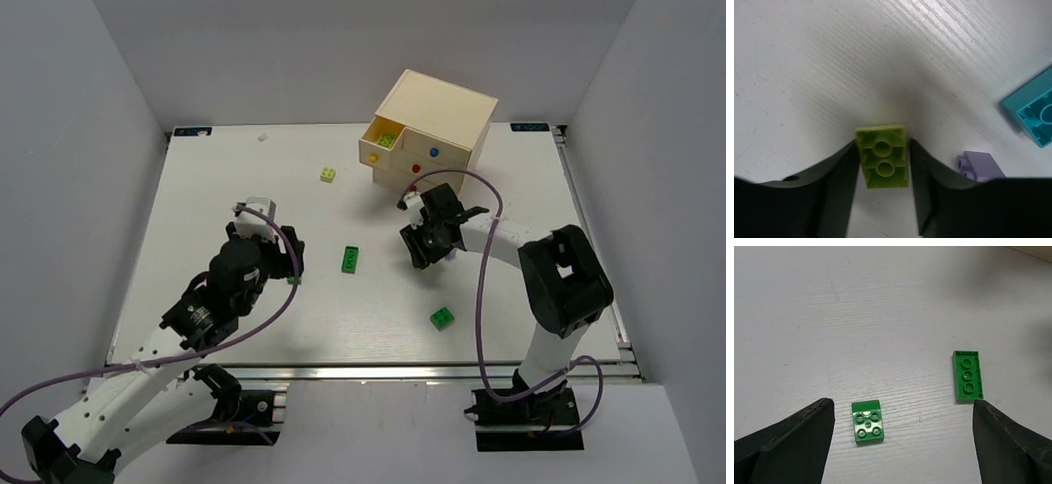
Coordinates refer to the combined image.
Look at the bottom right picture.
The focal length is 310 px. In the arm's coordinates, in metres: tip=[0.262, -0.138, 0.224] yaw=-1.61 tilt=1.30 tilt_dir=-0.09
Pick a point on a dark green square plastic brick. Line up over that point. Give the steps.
Dark green square plastic brick: at (868, 421)
Where the gripper would land: (876, 462)
Error right in the picture ~ -0.013 m
Error up in the picture ~ 0.041 m
Picture right, in the arm's axes = (cos(yaw), sin(yaw)) = (cos(-1.61), sin(-1.61)) = (-0.039, -0.999)
Picture up, in the arm's axes = (-sin(yaw), cos(yaw)) = (0.999, -0.039)
Move = error right * picture right + error up * picture up = -0.013 * (-0.039, -0.999) + 0.041 * (0.999, -0.039) = (0.041, 0.011) m
Target = tip + move = (0.262, -0.138) + (0.041, 0.011) = (0.303, -0.127) m
Distance to move = sqrt(0.041**2 + 0.011**2) = 0.042 m
Already lined up (within 0.02 m)? 0.042 >= 0.02, so no
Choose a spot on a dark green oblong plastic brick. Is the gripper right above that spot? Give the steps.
Dark green oblong plastic brick: at (967, 375)
Where the gripper would land: (876, 462)
Error right in the picture ~ 0.106 m
Error up in the picture ~ 0.105 m
Picture right, in the arm's axes = (cos(yaw), sin(yaw)) = (cos(-1.61), sin(-1.61)) = (-0.039, -0.999)
Picture up, in the arm's axes = (-sin(yaw), cos(yaw)) = (0.999, -0.039)
Move = error right * picture right + error up * picture up = 0.106 * (-0.039, -0.999) + 0.105 * (0.999, -0.039) = (0.101, -0.110) m
Target = tip + move = (0.262, -0.138) + (0.101, -0.110) = (0.363, -0.248) m
Distance to move = sqrt(0.101**2 + (-0.110)**2) = 0.149 m
Lined up (within 0.02 m)? 0.149 >= 0.02, so no
